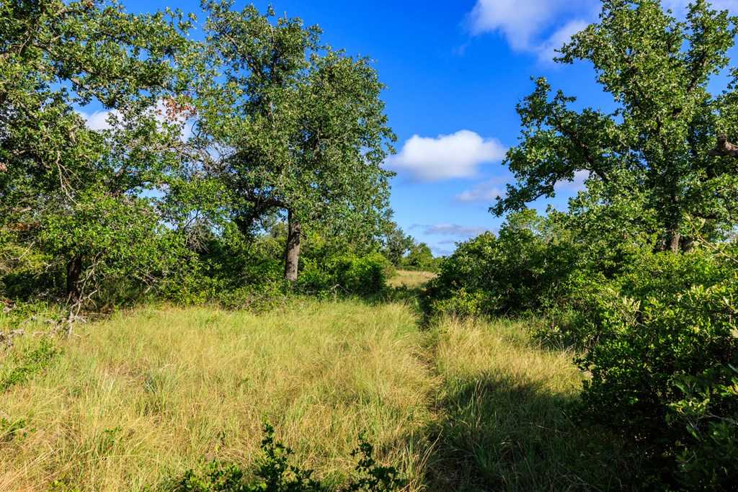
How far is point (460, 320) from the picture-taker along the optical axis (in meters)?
8.77

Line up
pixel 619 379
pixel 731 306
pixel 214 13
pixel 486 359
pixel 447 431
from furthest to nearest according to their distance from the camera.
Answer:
pixel 214 13, pixel 486 359, pixel 447 431, pixel 619 379, pixel 731 306

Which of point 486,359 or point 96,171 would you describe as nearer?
point 486,359

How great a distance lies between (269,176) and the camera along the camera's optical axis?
1076cm

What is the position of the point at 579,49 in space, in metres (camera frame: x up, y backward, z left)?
(6.43, -11.25, -6.89)

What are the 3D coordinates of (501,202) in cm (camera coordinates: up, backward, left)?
(163, -1298, -499)

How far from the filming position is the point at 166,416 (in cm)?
389

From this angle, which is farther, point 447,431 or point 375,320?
point 375,320

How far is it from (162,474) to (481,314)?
309 inches

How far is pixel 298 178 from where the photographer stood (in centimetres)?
1135

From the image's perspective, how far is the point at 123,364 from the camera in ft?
17.2

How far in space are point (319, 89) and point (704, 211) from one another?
12.2 meters

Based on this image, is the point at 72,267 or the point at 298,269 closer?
the point at 72,267

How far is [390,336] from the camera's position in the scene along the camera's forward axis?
707 centimetres

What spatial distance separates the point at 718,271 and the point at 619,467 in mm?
2839

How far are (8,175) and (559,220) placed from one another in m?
13.1

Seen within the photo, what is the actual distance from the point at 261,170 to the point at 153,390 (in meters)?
7.85

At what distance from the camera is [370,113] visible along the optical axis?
43.6 feet

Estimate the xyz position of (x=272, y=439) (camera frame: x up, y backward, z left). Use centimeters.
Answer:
(-165, -294, 83)

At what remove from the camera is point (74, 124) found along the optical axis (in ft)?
25.6

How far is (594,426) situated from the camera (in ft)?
11.4

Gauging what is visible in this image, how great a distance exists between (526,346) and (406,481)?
472 centimetres

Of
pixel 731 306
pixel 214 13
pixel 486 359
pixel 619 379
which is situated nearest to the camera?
pixel 731 306
